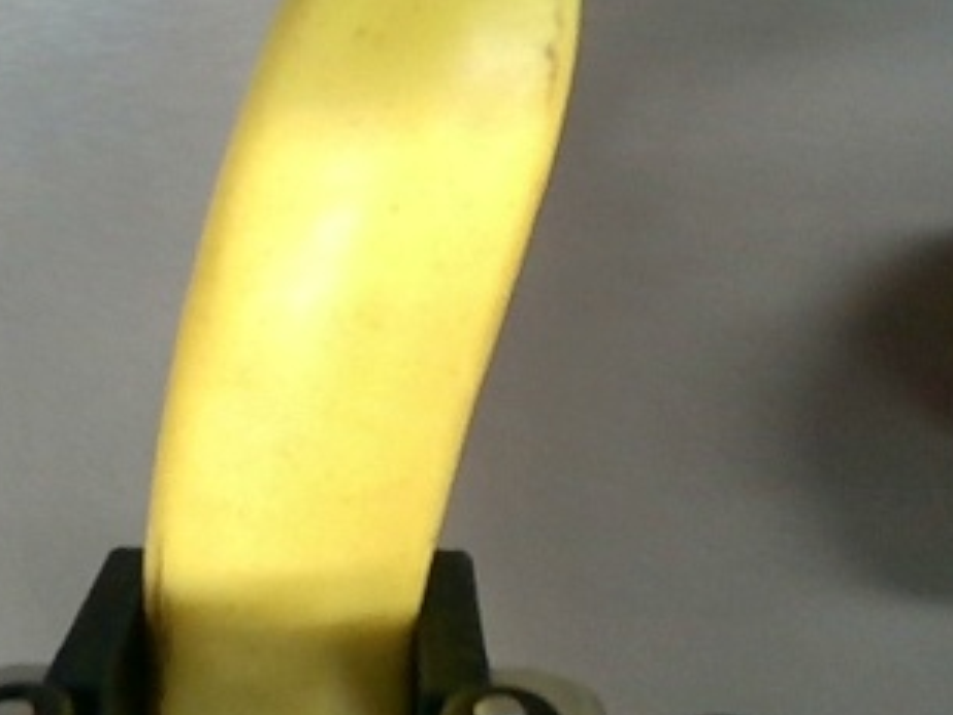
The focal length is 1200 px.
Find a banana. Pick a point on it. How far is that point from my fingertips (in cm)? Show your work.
Where the fingertips would meet: pixel (284, 658), depth ≈ 16.4 cm
Banana: pixel (400, 116), depth ≈ 12.5 cm
Forward = object depth - fingertip depth = 12.5 - 16.4 = -3.9 cm
Right of the fingertips ≈ 1.5 cm
Down from the fingertips ≈ -7.2 cm
Total distance = √(forward² + right² + down²) = √((-3.9)² + 1.5² + (-7.2)²) = 8.3 cm
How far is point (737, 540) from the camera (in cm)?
24.6
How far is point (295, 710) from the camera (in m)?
0.136
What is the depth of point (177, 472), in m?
0.137
